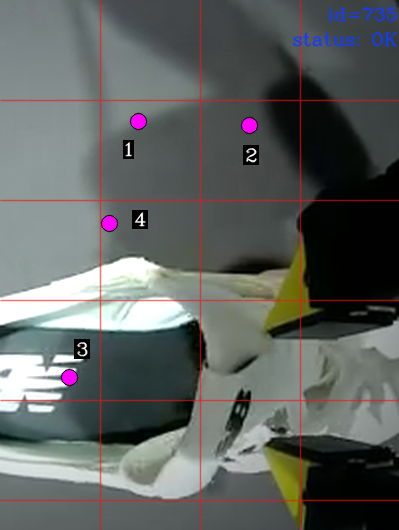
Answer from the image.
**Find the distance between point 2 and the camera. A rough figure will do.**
28 cm

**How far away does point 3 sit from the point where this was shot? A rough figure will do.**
20 cm

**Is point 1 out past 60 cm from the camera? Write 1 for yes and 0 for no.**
0

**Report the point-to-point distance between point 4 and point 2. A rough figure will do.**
12 cm

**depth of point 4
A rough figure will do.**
26 cm

